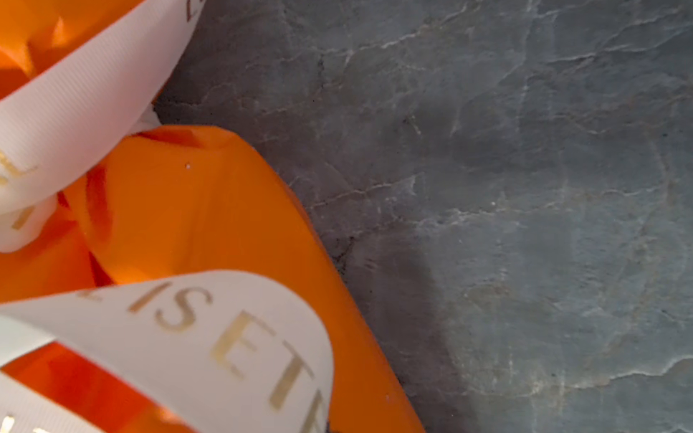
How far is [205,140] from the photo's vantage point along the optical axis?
130 mm

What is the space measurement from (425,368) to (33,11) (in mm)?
157

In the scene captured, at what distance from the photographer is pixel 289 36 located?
15.8 cm

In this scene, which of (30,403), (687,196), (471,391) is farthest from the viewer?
(471,391)

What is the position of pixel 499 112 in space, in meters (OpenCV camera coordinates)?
(0.047, -0.031, 0.152)

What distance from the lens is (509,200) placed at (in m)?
0.158

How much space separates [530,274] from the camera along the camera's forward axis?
0.533 ft

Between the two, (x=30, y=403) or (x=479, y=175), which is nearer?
(x=30, y=403)

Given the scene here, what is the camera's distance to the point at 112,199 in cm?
11.9

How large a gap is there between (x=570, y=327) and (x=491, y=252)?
0.034 meters

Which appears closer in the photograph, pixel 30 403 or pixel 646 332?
pixel 30 403

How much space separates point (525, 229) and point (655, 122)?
0.150 feet

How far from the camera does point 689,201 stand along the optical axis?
14.8cm

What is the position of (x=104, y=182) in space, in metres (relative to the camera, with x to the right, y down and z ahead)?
(-0.063, -0.009, 0.122)

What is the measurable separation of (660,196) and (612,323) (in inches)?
1.58

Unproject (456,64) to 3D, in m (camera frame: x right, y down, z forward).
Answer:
(0.034, -0.045, 0.151)

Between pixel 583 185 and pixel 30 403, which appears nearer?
pixel 30 403

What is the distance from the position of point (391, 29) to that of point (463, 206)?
5.8cm

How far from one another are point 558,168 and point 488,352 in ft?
0.205

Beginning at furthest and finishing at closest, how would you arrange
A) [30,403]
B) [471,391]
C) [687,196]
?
[471,391] → [687,196] → [30,403]

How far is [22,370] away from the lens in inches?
4.30

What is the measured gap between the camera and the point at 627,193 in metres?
0.151

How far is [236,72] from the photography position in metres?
0.165
